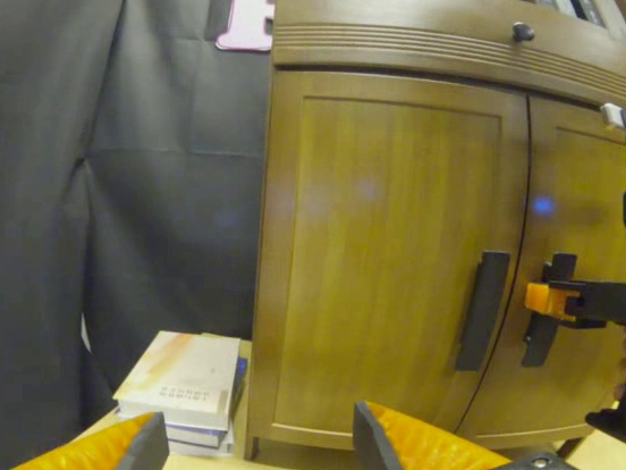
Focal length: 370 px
please estimate depth for point [285, 284]
Give it in millimetres.
402 mm

Seen from the camera, which is farther off, point [412, 123] or point [187, 236]?
Point [187, 236]

What's the depth of the wooden double-door shoe cabinet @ [395, 252] in this frame, in millimetres?
387 mm

